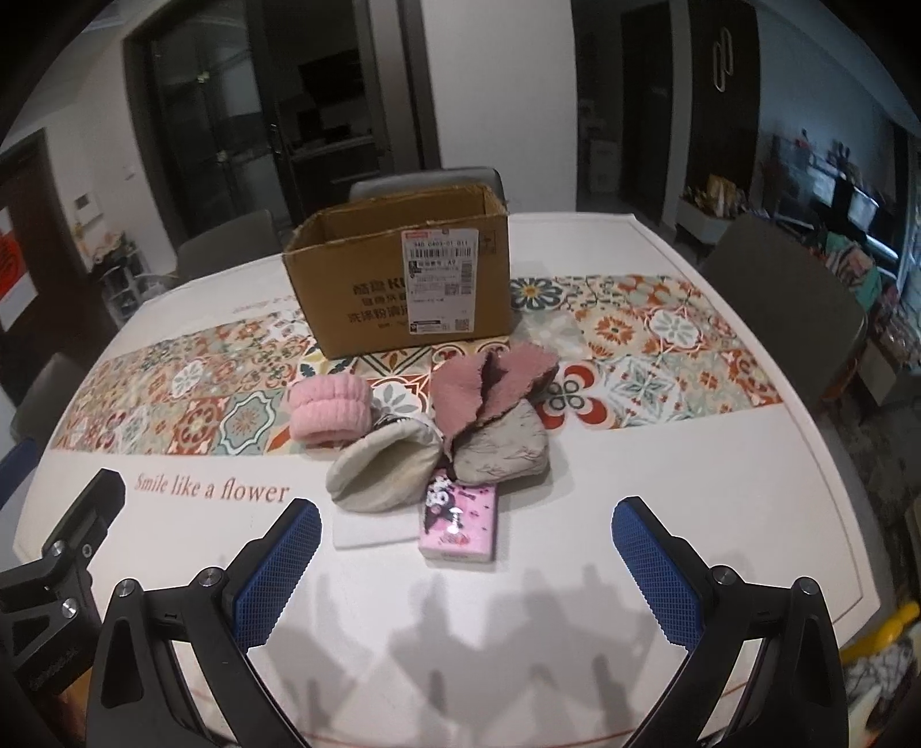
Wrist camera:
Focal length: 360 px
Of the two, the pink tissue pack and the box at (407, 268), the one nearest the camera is the pink tissue pack.
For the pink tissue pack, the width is 5.3 centimeters.
